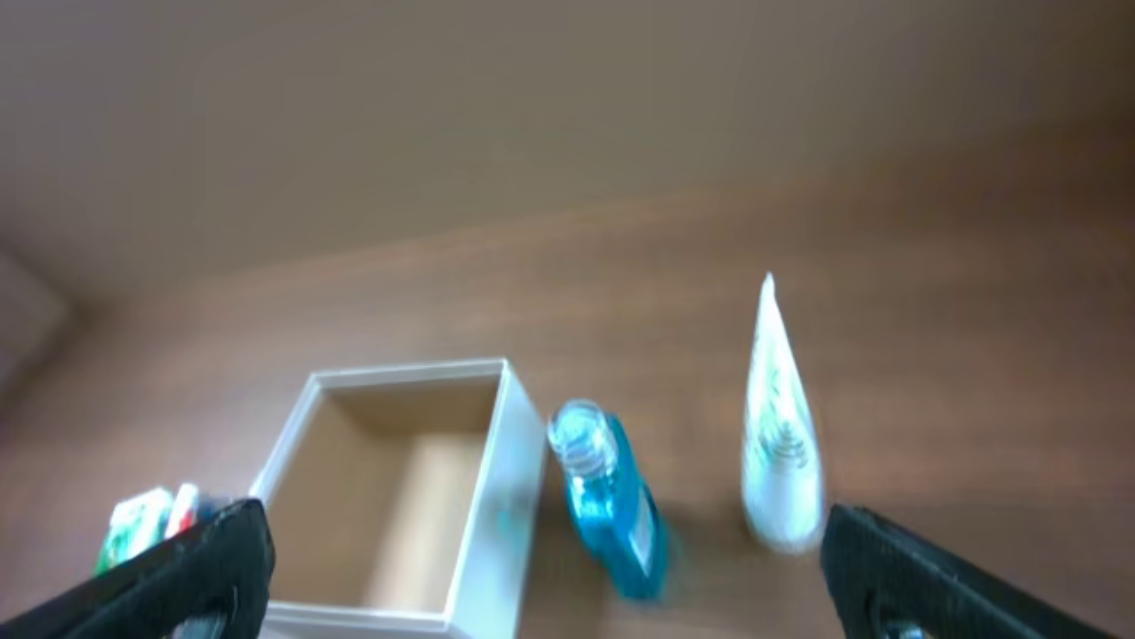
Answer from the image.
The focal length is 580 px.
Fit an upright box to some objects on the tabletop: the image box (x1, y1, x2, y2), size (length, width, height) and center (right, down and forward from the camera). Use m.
blue plastic bottle: [548, 399, 667, 600]; [0.055, 0.040, 0.170]; [0.033, 0.121, 0.352] m

